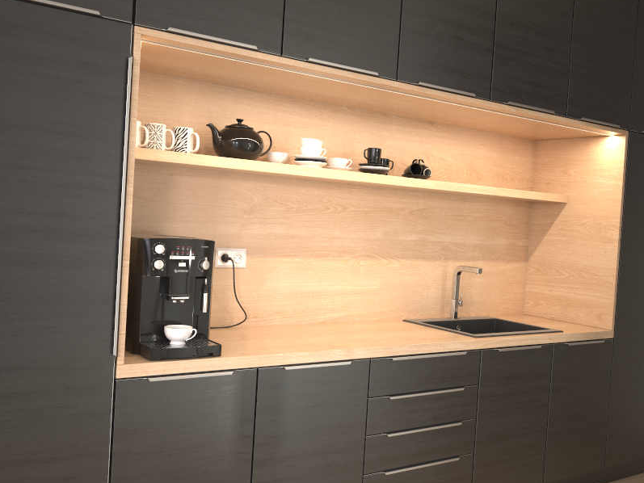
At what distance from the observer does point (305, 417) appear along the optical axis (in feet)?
8.70

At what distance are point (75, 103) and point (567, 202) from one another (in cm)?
278

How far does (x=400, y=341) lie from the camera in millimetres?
2990

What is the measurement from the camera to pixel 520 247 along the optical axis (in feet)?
13.6

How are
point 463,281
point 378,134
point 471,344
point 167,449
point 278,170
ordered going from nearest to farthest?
point 167,449 < point 278,170 < point 471,344 < point 378,134 < point 463,281

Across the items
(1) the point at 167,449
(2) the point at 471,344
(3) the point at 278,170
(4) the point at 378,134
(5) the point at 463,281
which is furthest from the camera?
(5) the point at 463,281

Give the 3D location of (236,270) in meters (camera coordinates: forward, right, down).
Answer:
(3.12, -0.37, 0.13)

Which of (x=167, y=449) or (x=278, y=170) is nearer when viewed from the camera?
(x=167, y=449)

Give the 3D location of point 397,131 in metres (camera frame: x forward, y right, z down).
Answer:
(3.57, 0.38, -0.55)

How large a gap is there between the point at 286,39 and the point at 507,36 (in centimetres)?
114

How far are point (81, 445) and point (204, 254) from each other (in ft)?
2.38

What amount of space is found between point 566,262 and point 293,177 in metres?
1.75

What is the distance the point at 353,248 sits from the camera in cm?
346

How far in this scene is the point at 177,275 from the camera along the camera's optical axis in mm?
2457

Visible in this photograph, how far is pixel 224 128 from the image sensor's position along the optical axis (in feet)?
9.54

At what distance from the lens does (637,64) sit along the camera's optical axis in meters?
3.68

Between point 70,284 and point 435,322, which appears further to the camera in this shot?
point 435,322

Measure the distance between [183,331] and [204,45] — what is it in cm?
94

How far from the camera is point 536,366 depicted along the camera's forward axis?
3.37 metres

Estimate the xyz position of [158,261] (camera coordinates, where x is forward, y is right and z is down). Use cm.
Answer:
(241, -54, 7)

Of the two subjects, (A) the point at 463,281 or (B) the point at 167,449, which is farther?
(A) the point at 463,281

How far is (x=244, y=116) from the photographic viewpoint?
3.10 m

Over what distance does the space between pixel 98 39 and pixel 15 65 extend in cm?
25
